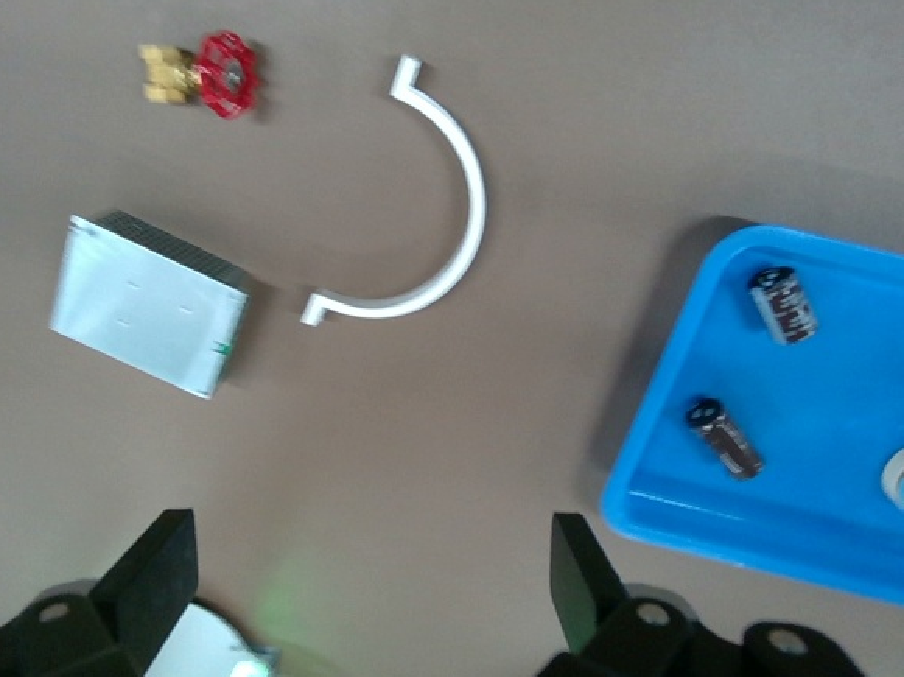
(1) To close up the packing gap between the gripper and the red-handled valve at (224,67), which direction should the red-handled valve be pushed, as seen from the camera, right or left?
Solution: Right.
(2) Seen from the camera, in which direction would pushing the red-handled valve sideways first bring it nearer to the capacitor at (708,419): left or right?
Solution: Right.
(3) Suppose the picture is rotated 270 degrees clockwise. Is the capacitor then in the top or bottom half?
Solution: Top.
(4) If only the left half of the picture were blacked out, would the tray at (816,402) be mostly blacked out too?
Solution: No.
